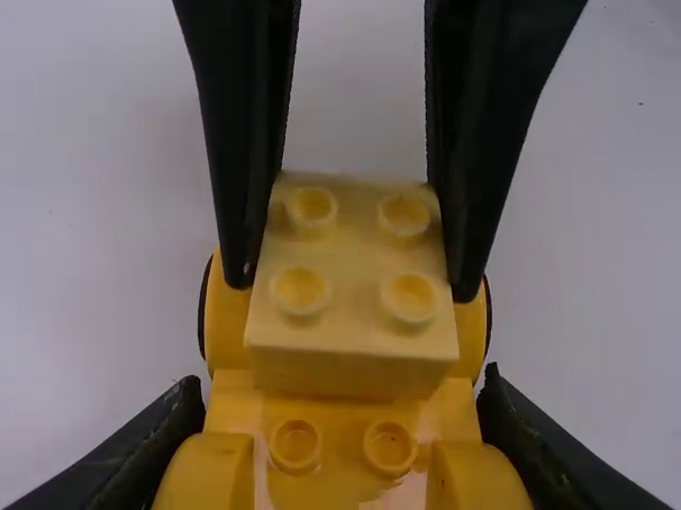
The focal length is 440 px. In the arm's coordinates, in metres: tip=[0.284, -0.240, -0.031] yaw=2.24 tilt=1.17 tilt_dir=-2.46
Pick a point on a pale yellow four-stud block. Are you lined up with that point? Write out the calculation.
Pale yellow four-stud block: at (350, 266)
Where the gripper would land if lowered straight down: (333, 403)
Gap right in the image ≈ 0.004 m
Gap up in the image ≈ 0.011 m
Image right, in the arm's axes = (cos(yaw), sin(yaw)) = (cos(2.24), sin(2.24)) = (-0.620, 0.784)
Image up, in the arm's axes = (-sin(yaw), cos(yaw)) = (-0.784, -0.620)
Move = gap right * image right + gap up * image up = 0.004 * (-0.620, 0.784) + 0.011 * (-0.784, -0.620) = (-0.011, -0.004) m
Goal = tip + move = (0.284, -0.240) + (-0.011, -0.004) = (0.273, -0.244) m
Length of the move = sqrt((-0.011)^2 + (-0.004)^2) = 0.012 m
Lined up (within 0.02 m)? 0.012 < 0.02, so yes
